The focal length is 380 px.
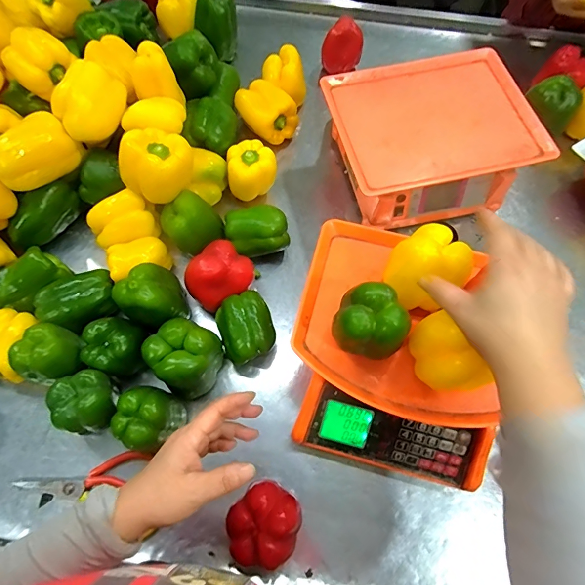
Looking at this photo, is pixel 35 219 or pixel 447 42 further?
pixel 447 42

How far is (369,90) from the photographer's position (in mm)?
610

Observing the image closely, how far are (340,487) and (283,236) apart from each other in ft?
1.185

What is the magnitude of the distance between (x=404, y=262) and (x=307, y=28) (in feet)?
2.208

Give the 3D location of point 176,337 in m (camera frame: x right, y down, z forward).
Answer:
(-0.144, 0.055, 0.477)

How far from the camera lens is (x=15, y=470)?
0.506 metres

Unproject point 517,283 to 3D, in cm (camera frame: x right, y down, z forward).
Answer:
(17.2, -0.7, 29.4)

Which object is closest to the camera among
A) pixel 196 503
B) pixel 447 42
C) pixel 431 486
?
pixel 196 503

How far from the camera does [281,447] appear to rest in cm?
52.2

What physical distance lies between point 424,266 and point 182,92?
0.489 metres

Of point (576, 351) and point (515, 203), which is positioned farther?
point (515, 203)

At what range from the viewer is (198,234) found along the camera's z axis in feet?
1.856

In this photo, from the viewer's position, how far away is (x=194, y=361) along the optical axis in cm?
46.8

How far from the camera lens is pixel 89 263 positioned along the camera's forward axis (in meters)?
0.633

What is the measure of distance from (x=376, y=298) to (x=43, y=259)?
495 millimetres

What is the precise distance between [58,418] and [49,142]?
14.71 inches

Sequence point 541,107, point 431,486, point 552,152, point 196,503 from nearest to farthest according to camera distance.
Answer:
1. point 196,503
2. point 431,486
3. point 552,152
4. point 541,107

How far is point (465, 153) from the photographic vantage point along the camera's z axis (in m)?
0.567

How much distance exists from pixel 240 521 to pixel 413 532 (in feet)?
0.722

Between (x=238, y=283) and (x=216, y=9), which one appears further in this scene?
(x=216, y=9)

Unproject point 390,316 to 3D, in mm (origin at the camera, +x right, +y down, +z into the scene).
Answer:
(91, 22, 357)

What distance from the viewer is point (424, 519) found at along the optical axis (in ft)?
1.591

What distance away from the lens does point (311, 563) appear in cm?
46.6
